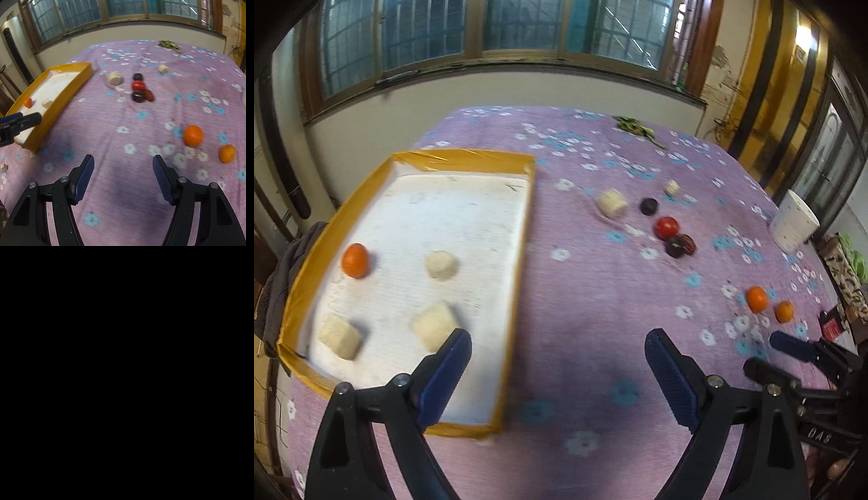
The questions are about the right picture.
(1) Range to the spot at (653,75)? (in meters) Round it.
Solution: Depth: 0.97 m.
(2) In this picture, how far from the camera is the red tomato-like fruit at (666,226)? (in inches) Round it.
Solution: I'd estimate 10 in.
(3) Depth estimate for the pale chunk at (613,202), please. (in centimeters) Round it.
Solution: Its depth is about 27 cm.
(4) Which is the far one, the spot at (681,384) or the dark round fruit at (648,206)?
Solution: My answer is the dark round fruit at (648,206).
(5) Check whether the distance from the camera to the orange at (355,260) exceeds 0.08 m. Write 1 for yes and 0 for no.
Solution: 1
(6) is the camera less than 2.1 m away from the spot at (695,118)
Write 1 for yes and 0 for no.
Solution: 1
